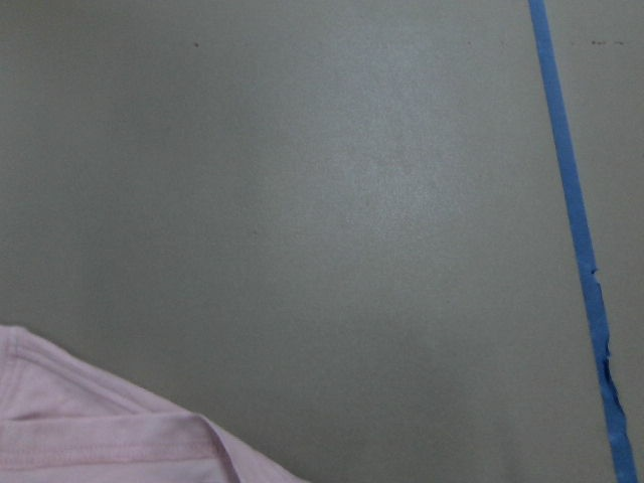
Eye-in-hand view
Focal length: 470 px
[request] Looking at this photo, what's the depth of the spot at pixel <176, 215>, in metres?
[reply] roughly 0.250 metres
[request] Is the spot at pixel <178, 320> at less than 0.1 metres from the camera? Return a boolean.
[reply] false
